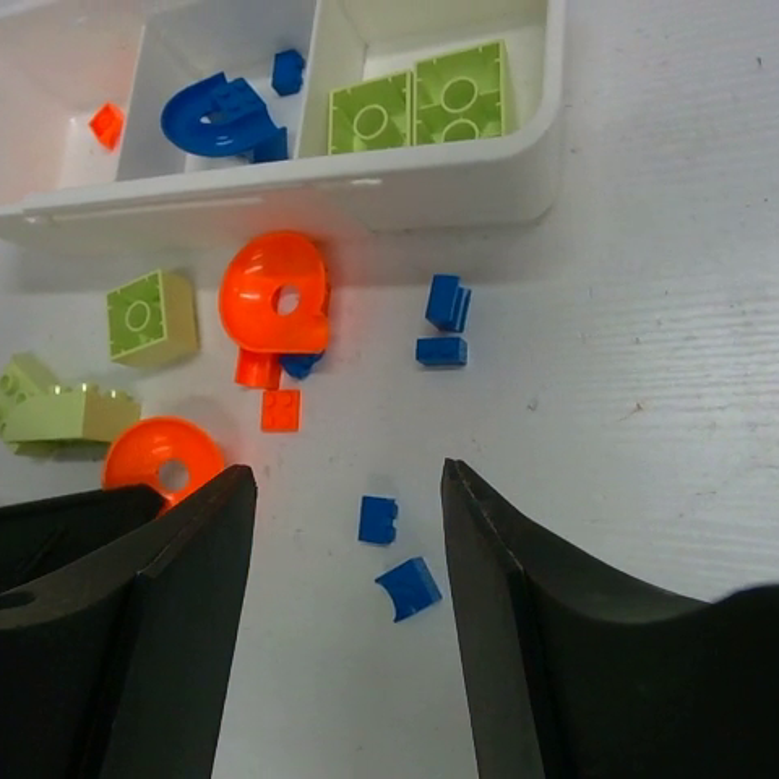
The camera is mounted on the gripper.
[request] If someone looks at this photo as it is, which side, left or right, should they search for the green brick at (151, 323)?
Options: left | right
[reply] left
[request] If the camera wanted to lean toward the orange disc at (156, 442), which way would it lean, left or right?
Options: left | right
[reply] left
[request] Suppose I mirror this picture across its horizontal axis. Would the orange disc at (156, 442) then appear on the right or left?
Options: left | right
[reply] left
